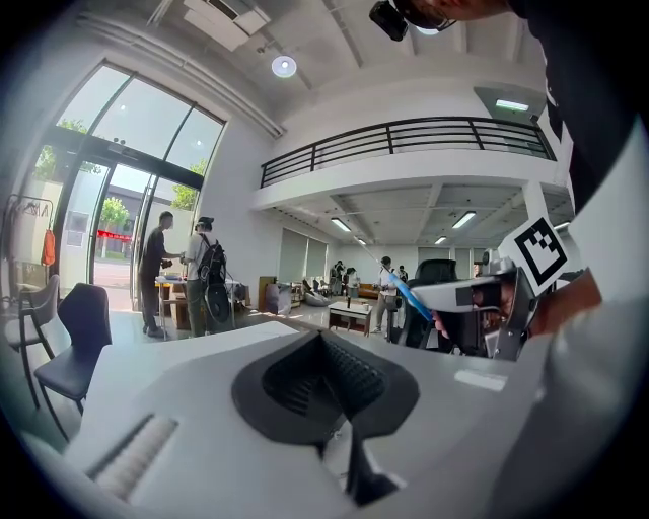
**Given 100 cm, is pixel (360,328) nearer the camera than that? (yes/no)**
No

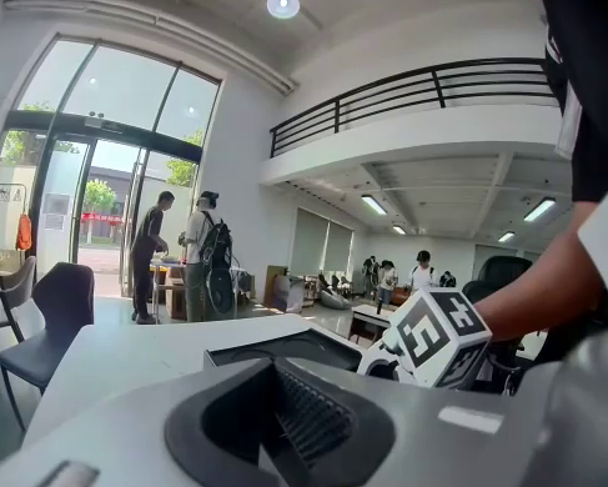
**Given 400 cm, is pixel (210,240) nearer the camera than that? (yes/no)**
Yes

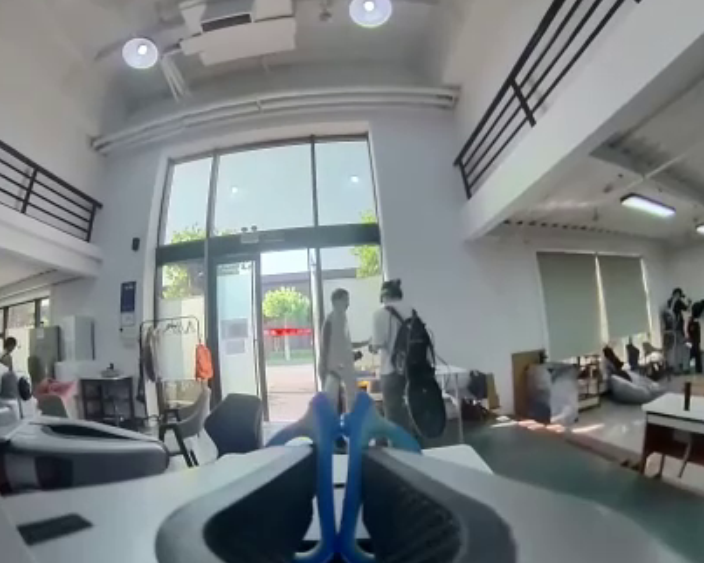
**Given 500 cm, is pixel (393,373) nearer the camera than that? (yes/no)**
Yes

